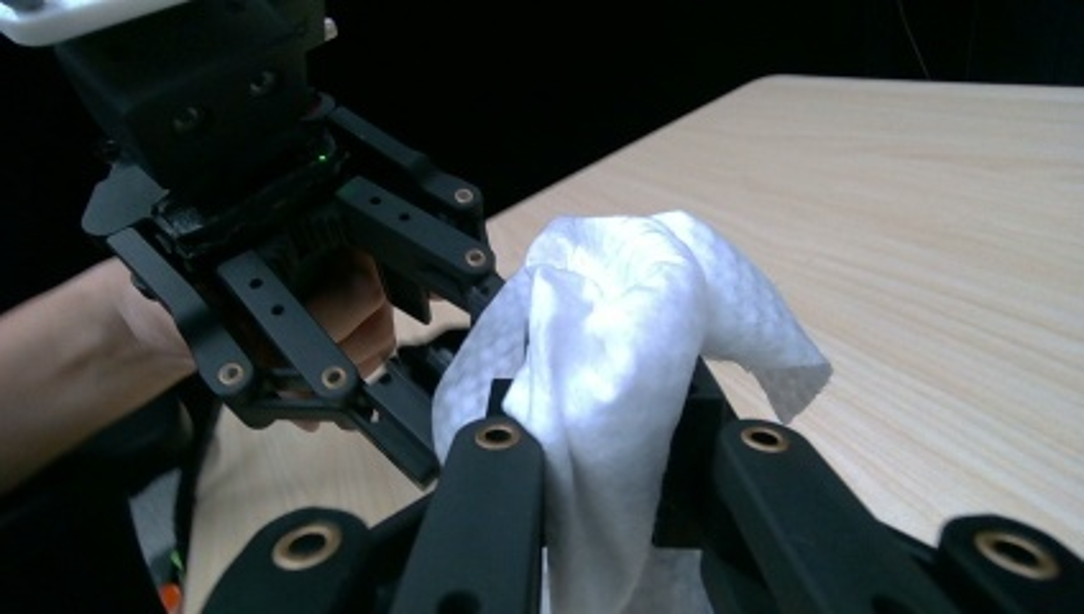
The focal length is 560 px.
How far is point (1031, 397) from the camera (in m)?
0.20
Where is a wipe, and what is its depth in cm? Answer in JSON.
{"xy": [614, 333], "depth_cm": 7.6}
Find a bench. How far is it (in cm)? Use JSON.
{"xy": [921, 231], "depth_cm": 29.7}
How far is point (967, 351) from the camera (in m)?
0.23
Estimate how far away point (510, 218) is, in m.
0.49
